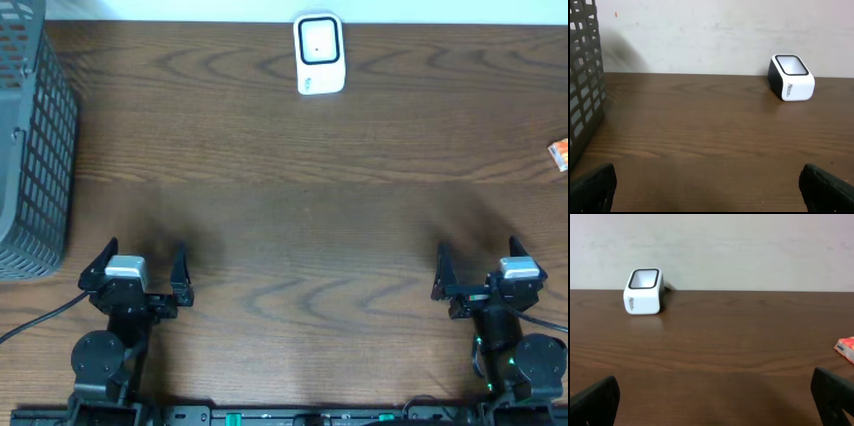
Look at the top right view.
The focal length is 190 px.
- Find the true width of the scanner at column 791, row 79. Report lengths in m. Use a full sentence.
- The breadth of the scanner at column 791, row 79 is about 0.119 meters.
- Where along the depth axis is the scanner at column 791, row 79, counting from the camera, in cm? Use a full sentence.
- Looking through the camera, the scanner at column 791, row 79 is about 46.7 centimeters away.
